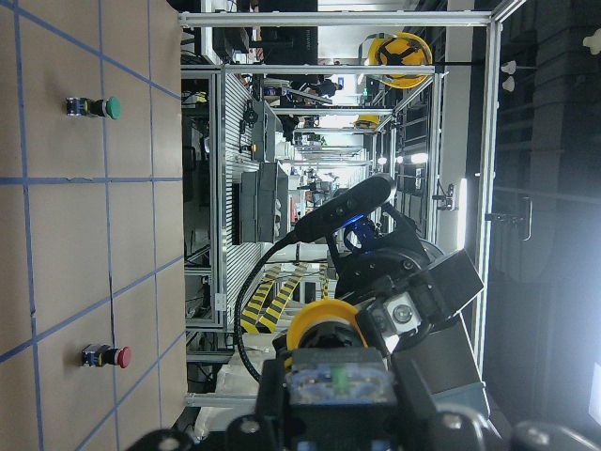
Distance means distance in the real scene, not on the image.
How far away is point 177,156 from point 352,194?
105.7cm

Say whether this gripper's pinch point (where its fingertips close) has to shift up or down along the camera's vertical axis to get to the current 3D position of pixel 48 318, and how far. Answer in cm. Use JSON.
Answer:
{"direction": "down", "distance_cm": 9.2}

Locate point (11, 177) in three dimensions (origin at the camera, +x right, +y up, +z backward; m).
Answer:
(-0.409, 0.066, -0.604)

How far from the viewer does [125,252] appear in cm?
95.9

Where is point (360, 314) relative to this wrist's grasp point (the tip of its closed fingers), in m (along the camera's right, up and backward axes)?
(0.014, 0.017, -0.038)

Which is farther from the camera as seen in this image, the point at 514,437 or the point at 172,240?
the point at 172,240

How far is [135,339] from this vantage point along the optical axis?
40.44 inches

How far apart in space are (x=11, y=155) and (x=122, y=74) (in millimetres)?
391

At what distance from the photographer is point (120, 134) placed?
92.6 centimetres

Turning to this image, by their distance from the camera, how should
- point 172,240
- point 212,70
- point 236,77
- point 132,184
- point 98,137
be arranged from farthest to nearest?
point 236,77, point 212,70, point 172,240, point 132,184, point 98,137

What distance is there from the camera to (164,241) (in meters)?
1.196

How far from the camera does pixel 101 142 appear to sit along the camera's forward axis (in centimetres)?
84.5

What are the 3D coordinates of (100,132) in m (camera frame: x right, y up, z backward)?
(-0.396, 0.179, -0.840)

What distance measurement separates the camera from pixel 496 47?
3.882ft

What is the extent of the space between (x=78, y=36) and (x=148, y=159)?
0.364m

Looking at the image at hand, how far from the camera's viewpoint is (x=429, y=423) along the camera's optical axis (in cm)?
11.2

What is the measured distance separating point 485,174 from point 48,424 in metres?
1.186

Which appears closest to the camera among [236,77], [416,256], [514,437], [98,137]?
[514,437]

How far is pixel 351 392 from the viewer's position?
0.129 m

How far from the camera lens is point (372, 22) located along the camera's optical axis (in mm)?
1228

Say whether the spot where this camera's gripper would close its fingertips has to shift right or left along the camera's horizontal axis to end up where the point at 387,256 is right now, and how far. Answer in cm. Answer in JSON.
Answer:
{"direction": "right", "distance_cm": 4.5}

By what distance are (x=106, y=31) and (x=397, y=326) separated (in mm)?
881

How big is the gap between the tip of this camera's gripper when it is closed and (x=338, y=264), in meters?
0.166

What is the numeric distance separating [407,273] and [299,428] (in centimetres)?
18.7

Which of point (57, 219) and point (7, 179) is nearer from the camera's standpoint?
point (7, 179)

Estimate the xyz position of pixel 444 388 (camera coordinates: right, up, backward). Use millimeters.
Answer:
(131, -153, -405)
